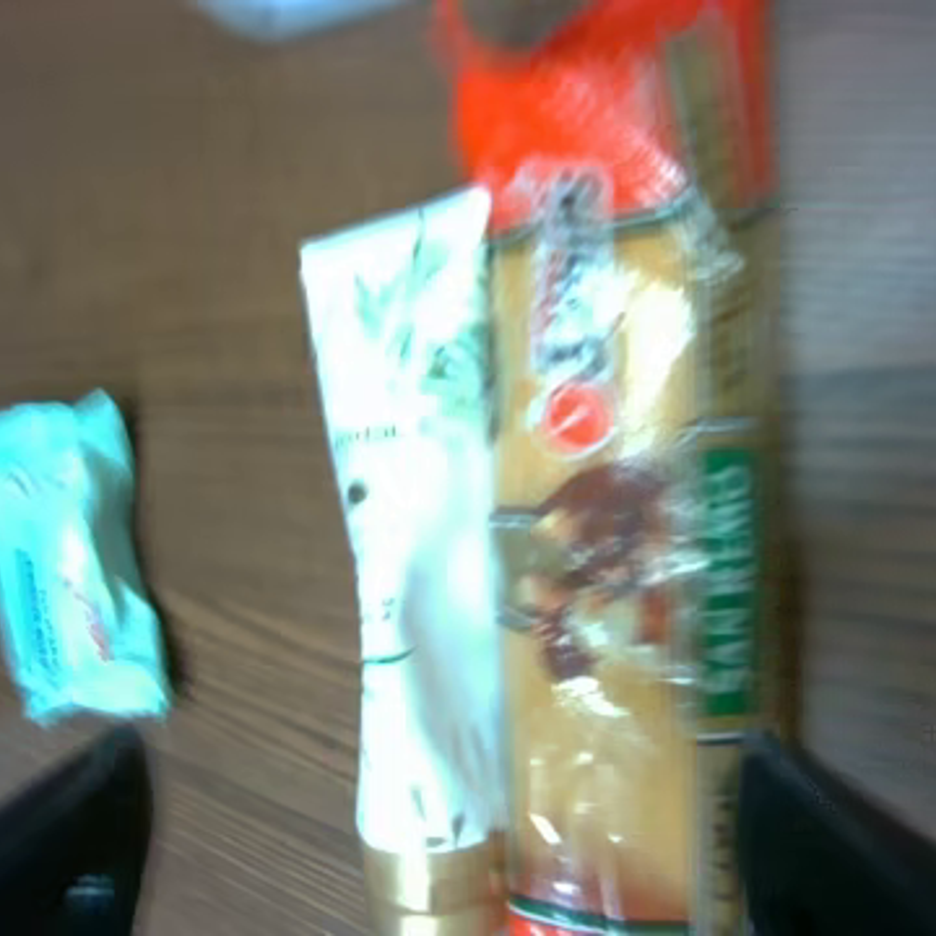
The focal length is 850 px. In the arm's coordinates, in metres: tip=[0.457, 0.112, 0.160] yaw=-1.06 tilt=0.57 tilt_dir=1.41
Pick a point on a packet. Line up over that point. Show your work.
Packet: pixel (50, 466)
Where the gripper would land: (670, 569)
Gap right in the picture ≈ -0.242 m
Gap up in the picture ≈ 0.013 m
Picture right, in the arm's axes = (cos(yaw), sin(yaw)) = (cos(-1.06), sin(-1.06)) = (0.489, -0.872)
Picture up, in the arm's axes = (-sin(yaw), cos(yaw)) = (0.872, 0.489)
Move = gap right * picture right + gap up * picture up = -0.242 * (0.489, -0.872) + 0.013 * (0.872, 0.489) = (-0.107, 0.217) m
Target = tip + move = (0.457, 0.112) + (-0.107, 0.217) = (0.350, 0.329) m
Distance to move = sqrt((-0.107)^2 + 0.217^2) = 0.242 m
Already lined up (within 0.02 m)? 0.242 >= 0.02, so no
